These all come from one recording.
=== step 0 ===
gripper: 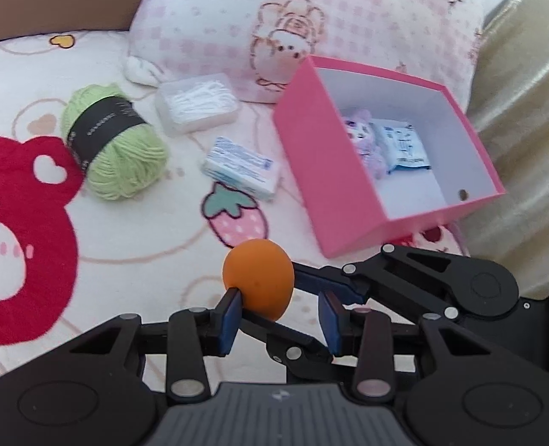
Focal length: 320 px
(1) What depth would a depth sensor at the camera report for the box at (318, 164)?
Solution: The depth of the box at (318, 164) is 0.335 m.
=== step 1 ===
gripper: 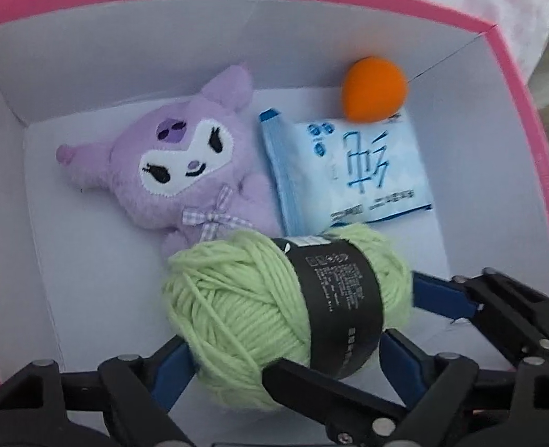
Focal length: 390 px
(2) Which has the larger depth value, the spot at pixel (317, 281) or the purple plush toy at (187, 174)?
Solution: Measured from the camera, the farther of the spot at pixel (317, 281) and the purple plush toy at (187, 174) is the purple plush toy at (187, 174).
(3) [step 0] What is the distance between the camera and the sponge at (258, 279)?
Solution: The sponge at (258, 279) appears at a camera distance of 0.163 m.
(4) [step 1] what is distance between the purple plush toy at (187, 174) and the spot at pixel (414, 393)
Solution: Measured in 3D, the distance from the purple plush toy at (187, 174) to the spot at pixel (414, 393) is 0.135 m.
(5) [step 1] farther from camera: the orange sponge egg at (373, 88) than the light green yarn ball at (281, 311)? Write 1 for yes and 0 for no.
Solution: 1
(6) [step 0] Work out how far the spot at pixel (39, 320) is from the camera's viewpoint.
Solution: The spot at pixel (39, 320) lies at roughly 0.201 m from the camera.
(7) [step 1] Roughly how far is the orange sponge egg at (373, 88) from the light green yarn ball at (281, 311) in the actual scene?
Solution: The distance separating the orange sponge egg at (373, 88) and the light green yarn ball at (281, 311) is roughly 0.153 m.
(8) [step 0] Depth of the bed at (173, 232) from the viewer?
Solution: The distance from the camera to the bed at (173, 232) is 0.292 m.
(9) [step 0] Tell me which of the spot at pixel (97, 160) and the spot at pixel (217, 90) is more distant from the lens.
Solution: Of the spot at pixel (97, 160) and the spot at pixel (217, 90), the one sitting further away is the spot at pixel (217, 90).
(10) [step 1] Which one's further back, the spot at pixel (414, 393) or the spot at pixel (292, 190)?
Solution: Of the pair the spot at pixel (414, 393) and the spot at pixel (292, 190), the one farther out is the spot at pixel (292, 190).
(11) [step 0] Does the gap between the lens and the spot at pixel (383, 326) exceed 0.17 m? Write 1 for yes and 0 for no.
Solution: 0
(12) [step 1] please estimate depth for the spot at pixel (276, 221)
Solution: The camera is separated from the spot at pixel (276, 221) by 0.214 m.
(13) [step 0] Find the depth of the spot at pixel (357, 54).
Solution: The camera sees the spot at pixel (357, 54) at a depth of 0.415 m.
